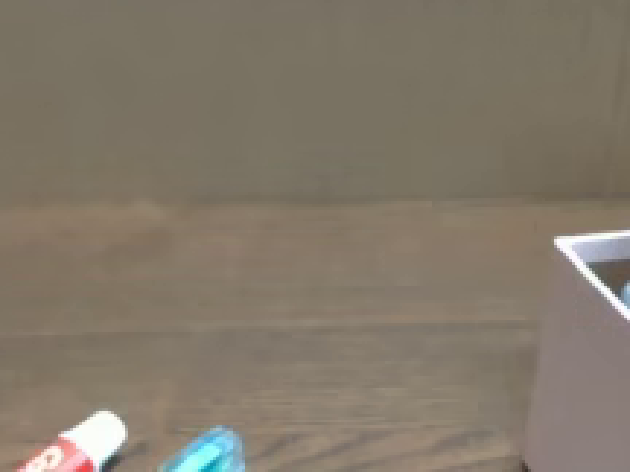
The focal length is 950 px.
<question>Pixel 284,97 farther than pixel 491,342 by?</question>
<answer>Just about 12.8 cm.</answer>
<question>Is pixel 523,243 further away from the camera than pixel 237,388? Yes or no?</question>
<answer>Yes.</answer>
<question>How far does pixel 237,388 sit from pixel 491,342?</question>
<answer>Approximately 12.9 cm.</answer>
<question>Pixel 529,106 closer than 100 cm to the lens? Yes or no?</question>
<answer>Yes.</answer>
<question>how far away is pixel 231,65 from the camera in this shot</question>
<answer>It's 58.5 cm away.</answer>
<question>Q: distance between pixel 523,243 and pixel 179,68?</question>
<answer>Straight line: 23.2 cm.</answer>
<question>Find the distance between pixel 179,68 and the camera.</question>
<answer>Estimated at 58.5 cm.</answer>
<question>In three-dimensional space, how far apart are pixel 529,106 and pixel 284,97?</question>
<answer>It's about 15.5 cm.</answer>
